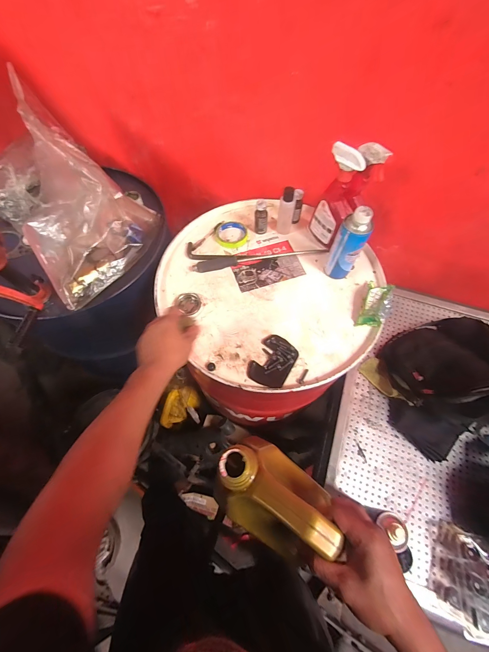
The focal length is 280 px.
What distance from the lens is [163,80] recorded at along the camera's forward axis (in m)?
0.691

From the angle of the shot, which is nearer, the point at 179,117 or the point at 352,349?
the point at 352,349

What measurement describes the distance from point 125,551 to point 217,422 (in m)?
0.686

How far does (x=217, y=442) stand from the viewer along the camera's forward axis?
1.128 metres

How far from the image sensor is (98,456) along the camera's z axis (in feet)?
1.027

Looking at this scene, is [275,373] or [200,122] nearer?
[275,373]

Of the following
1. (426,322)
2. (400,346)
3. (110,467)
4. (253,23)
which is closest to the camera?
(110,467)

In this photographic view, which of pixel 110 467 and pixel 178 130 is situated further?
pixel 178 130

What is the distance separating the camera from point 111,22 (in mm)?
616

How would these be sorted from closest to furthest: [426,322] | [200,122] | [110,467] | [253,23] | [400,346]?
[110,467]
[253,23]
[200,122]
[400,346]
[426,322]

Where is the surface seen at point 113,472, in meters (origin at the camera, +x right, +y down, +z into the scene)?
(-0.148, 0.166, 0.313)

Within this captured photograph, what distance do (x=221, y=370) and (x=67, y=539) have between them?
392 mm

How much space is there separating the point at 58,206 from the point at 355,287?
80.0 cm

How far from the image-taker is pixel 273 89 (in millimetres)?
634

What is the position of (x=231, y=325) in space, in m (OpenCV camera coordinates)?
(-0.032, -0.002, 0.661)

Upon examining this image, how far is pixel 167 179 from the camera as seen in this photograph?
0.924 metres

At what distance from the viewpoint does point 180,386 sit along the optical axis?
1.186 m

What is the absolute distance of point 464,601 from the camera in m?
0.592

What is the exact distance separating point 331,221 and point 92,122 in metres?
0.768

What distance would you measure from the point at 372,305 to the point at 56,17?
0.982 metres

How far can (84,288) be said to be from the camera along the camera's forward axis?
27.71 inches

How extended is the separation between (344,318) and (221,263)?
1.110ft

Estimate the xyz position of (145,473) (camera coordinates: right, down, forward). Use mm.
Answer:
(-437, 649, 1221)
